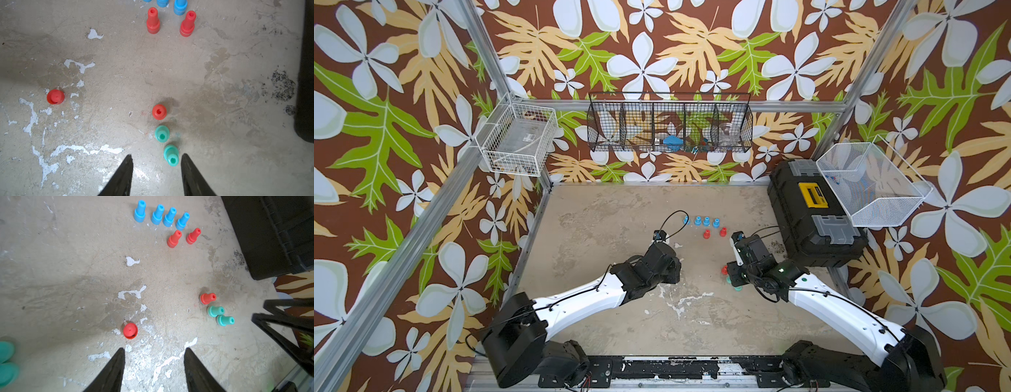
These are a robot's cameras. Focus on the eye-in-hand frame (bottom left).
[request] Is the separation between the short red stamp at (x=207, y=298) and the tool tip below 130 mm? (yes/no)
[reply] No.
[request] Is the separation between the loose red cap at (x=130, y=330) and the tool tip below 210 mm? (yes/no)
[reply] Yes.
